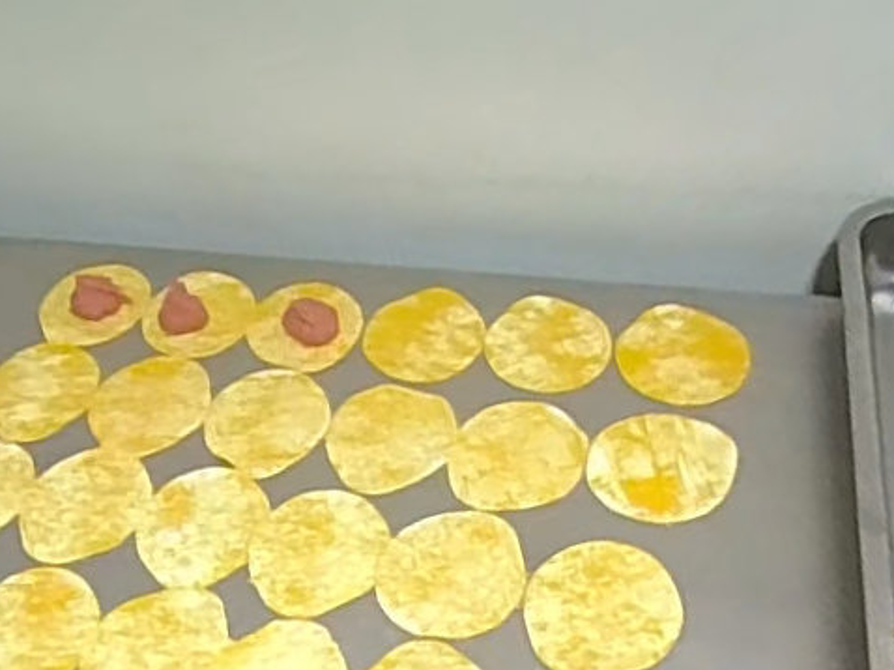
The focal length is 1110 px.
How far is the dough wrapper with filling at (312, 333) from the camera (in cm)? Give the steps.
Endpoints: (248, 328), (363, 327)
Real size: about 8.1 cm
Size in pixels = sqrt((363 - 248)^2 + (328 - 327)^2) = 115 px
Distance = focal length * real size / size in pixels = 1110 * 8.1 / 115 = 78.2 cm
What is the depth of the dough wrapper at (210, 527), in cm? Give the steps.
Endpoints: (138, 527), (257, 527)
Real size: about 7.4 cm
Size in pixels = 257 - 138 = 119 px
Distance = focal length * real size / size in pixels = 1110 * 7.4 / 119 = 69.0 cm
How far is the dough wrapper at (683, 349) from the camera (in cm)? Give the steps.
Endpoints: (614, 354), (750, 354)
Real size: about 9.0 cm
Size in pixels = 750 - 614 = 136 px
Distance = focal length * real size / size in pixels = 1110 * 9.0 / 136 = 73.5 cm
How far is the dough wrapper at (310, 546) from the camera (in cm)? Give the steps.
Endpoints: (248, 553), (382, 553)
Real size: about 8.0 cm
Size in pixels = 382 - 248 = 134 px
Distance = focal length * real size / size in pixels = 1110 * 8.0 / 134 = 66.3 cm
